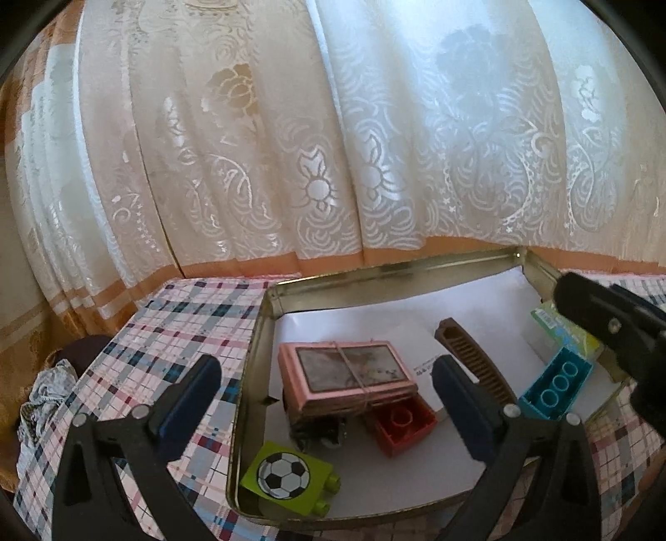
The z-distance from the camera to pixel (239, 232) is 33.2 cm.
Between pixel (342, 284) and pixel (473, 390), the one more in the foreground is pixel (473, 390).
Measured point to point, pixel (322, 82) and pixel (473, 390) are 27.3 cm apart.
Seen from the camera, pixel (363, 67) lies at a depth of 17.0 cm.
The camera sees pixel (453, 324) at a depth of 19.2 cm.
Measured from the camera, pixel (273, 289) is 23.4 cm away.
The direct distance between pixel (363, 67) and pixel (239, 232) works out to 25.8 cm.
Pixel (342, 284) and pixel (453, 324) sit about 11.1 cm from each other.
